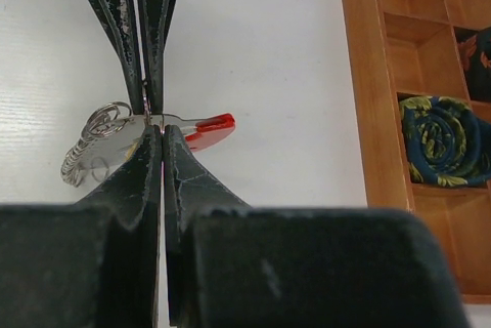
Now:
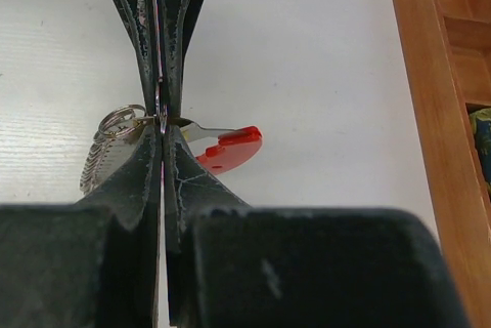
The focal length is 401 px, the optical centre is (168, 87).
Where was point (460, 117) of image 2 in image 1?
[392, 105]
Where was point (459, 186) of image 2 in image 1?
[387, 165]
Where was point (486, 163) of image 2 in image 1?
[409, 146]
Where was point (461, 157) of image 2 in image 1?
[390, 140]
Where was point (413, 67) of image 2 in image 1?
[356, 57]
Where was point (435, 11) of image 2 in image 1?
[376, 7]
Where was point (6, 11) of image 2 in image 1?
out of view
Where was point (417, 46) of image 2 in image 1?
[360, 38]
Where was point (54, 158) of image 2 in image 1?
[20, 142]
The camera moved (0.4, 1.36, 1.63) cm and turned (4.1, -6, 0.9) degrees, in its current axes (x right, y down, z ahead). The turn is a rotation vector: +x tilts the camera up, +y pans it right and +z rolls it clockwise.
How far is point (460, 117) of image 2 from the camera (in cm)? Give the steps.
In image 1: (392, 105)
Lens distortion: small
Without the rotation = (392, 105) rotated by (-4.1, 6, -0.9) degrees = (453, 132)
Parallax in y = 132 - 117 = 15 px
Pixels from centre = 132 - 87 = 45 px
Depth = (focal length × move down - pixels from centre × move ahead) / parallax = (401 × 1.36 - 45 × 1.63) / 15 = (545.36 - 73.35) / 15 = 472.01 / 15 = 31.5 cm
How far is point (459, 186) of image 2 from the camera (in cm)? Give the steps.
In image 1: (387, 165)
Lens distortion: small
Without the rotation = (387, 165) rotated by (-4.1, 6, -0.9) degrees = (451, 198)
Parallax in y = 198 - 186 = 12 px
Pixels from centre = 198 - 87 = 111 px
Depth = (focal length × move down - pixels from centre × move ahead) / parallax = (401 × 1.36 - 111 × 1.63) / 12 = (545.36 - 180.93) / 12 = 364.43 / 12 = 30.4 cm
